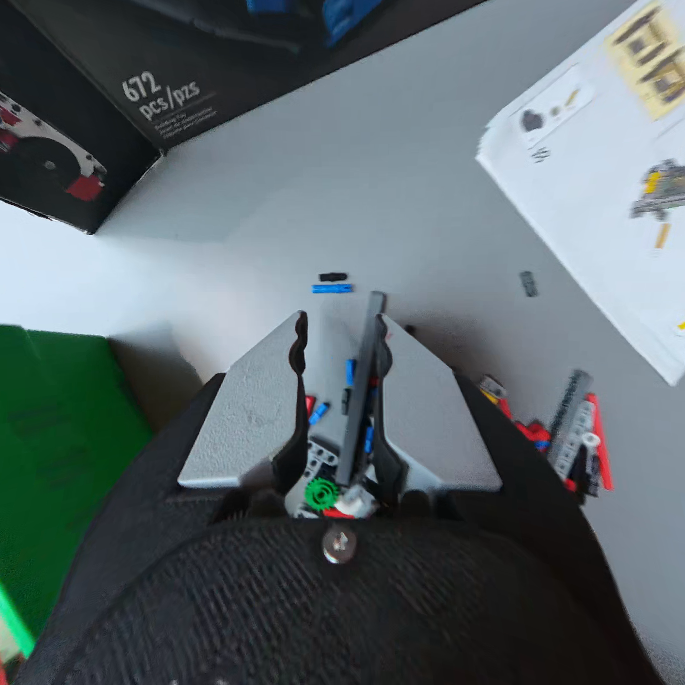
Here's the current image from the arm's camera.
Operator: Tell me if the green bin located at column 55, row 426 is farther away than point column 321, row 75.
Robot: No
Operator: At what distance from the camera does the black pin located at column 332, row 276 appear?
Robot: Approximately 17.8 cm
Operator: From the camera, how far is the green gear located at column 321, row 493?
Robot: Approximately 18.2 cm
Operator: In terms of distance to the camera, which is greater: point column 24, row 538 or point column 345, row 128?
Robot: Point column 345, row 128
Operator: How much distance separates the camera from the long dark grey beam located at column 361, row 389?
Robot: Approximately 17.5 cm
